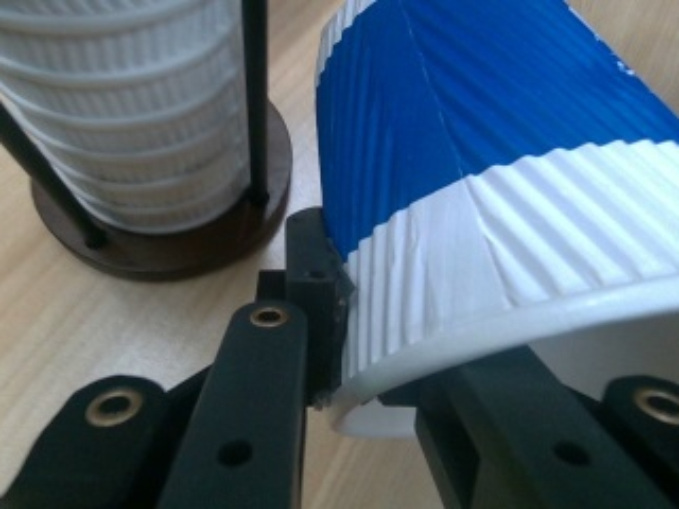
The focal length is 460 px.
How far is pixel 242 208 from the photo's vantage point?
0.185 meters

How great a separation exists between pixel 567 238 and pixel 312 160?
0.157 m

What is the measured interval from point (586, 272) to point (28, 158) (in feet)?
0.440

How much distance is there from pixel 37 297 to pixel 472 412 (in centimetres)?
17.1

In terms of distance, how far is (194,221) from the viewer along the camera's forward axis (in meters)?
0.175

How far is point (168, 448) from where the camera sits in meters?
0.060

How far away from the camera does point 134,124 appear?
0.121 metres

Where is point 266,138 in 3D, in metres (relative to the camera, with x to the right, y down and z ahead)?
(-0.025, -0.038, 0.152)

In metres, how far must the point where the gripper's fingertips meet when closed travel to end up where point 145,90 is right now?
0.068

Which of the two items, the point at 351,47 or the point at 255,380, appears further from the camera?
the point at 351,47

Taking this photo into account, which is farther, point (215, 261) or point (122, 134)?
point (215, 261)

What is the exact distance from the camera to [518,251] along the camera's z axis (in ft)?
0.220

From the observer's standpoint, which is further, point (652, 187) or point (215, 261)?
point (215, 261)

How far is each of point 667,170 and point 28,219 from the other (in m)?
0.209

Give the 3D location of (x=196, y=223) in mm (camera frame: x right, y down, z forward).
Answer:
(-56, -12, 176)

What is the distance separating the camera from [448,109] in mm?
82

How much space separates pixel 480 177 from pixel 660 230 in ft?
0.082

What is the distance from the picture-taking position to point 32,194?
17.6 cm

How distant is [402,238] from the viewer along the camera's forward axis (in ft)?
0.259

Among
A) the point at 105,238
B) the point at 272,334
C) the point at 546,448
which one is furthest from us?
the point at 105,238

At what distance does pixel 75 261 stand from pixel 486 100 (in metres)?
0.165

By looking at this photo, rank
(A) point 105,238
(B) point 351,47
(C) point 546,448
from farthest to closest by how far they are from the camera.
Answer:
(A) point 105,238, (B) point 351,47, (C) point 546,448

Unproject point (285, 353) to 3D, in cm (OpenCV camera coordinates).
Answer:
(-0.8, 1.5, 6.8)

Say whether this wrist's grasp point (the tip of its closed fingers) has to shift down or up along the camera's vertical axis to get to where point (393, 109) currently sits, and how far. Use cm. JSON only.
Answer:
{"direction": "up", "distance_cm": 3.0}

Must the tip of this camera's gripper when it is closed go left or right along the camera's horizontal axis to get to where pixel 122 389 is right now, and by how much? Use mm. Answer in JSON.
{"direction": "left", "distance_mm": 33}

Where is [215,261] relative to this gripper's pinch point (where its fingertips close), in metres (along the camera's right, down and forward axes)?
(-0.052, 0.001, 0.065)

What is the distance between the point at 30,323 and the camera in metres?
0.164
